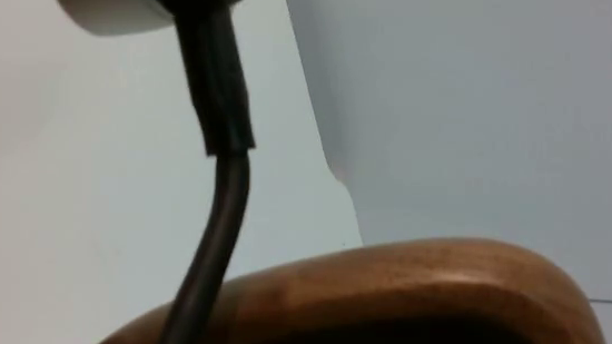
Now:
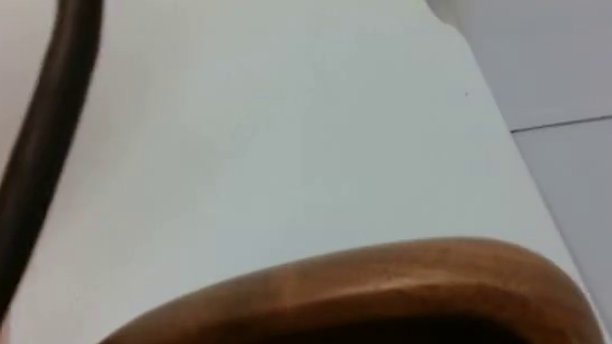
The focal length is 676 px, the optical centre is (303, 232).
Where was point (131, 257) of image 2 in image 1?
out of view
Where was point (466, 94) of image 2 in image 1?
[343, 243]
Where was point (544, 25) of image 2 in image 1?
[418, 201]
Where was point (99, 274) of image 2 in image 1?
out of view
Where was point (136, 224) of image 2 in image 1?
[30, 311]
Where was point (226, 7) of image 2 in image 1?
[161, 125]
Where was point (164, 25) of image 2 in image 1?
[103, 128]
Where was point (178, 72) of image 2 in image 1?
[106, 174]
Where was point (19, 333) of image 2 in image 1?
out of view
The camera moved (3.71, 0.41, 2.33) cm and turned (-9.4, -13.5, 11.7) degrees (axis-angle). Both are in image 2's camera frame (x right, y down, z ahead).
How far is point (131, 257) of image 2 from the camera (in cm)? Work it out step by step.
Match in image 1: out of view, so can't triangulate
Depth by eye ≈ 34.1 cm
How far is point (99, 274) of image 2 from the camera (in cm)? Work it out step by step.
Match in image 1: out of view, so can't triangulate
Depth by eye ≈ 32.8 cm
